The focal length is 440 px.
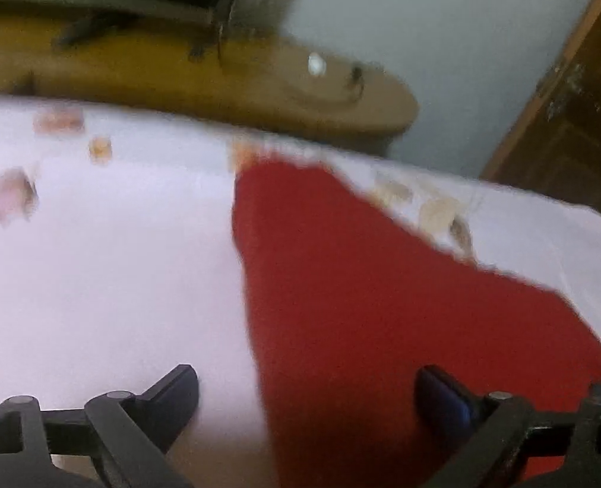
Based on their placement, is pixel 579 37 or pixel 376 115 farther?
pixel 579 37

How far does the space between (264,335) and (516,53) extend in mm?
1265

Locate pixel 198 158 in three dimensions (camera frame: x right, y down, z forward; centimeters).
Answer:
(-6.0, -5.0, 25.7)

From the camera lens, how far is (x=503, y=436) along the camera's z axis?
3.01 inches

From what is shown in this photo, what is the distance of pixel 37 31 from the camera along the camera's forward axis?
514mm

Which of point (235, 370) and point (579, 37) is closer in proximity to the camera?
point (235, 370)

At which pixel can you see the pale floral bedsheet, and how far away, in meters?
[11,284], 0.147 meters

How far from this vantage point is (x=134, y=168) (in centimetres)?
22.6

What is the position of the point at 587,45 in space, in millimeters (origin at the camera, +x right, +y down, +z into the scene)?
(787, -565, 962)

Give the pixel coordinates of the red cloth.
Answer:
(367, 308)

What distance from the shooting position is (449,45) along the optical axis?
1.045m

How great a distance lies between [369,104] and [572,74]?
0.717 metres

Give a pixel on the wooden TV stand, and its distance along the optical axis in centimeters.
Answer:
[189,76], 57.1 centimeters

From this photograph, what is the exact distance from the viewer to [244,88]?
61.2 cm

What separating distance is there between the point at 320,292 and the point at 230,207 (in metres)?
0.080

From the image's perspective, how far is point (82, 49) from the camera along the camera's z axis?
0.518 metres

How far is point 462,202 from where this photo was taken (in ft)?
1.212

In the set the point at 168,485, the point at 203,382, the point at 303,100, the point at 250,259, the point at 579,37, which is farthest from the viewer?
the point at 579,37

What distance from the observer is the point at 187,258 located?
0.198m

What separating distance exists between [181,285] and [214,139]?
0.421 ft
